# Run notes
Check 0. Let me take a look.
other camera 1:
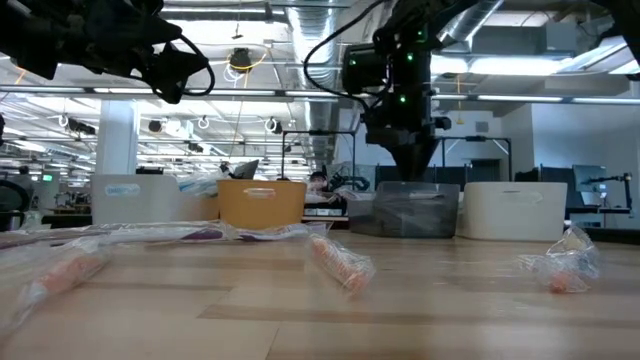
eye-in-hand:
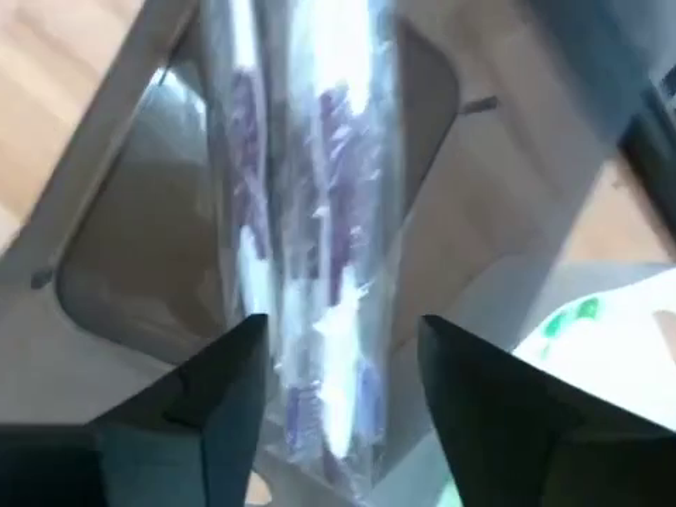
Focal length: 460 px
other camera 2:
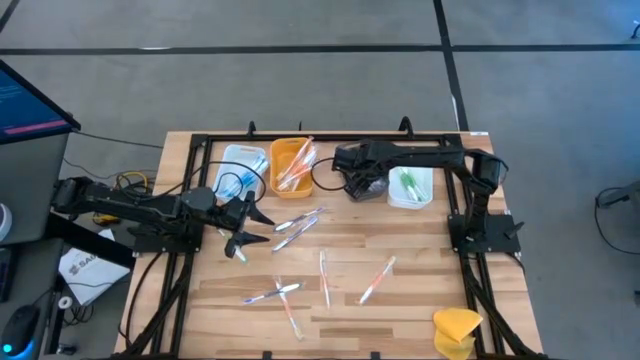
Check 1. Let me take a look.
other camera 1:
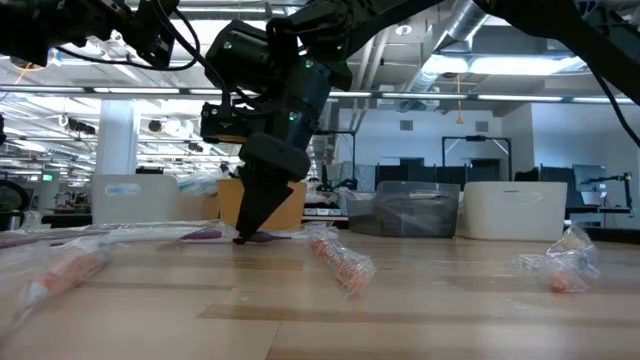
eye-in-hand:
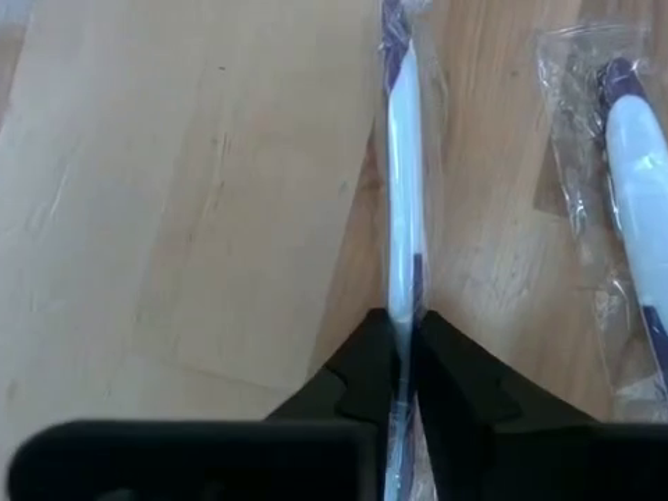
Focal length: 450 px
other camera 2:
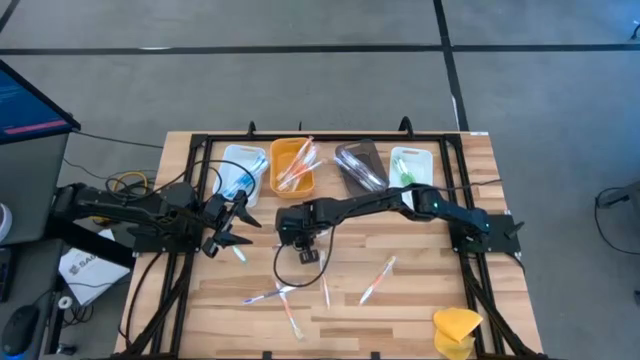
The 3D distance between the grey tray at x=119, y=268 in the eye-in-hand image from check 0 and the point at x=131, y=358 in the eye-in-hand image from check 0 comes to 3.6 cm.
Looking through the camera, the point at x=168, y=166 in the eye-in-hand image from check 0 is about 16.9 cm away.
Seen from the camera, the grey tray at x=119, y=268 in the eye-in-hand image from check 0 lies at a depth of 16.8 cm.
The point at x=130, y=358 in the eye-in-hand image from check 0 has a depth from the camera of 17.4 cm.
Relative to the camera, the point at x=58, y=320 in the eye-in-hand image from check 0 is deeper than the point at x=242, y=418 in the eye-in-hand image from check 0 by 8.3 cm.
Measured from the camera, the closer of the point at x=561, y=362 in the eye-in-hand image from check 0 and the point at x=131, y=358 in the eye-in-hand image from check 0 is the point at x=131, y=358 in the eye-in-hand image from check 0.
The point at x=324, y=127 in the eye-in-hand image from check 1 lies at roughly 9.2 cm from the camera.
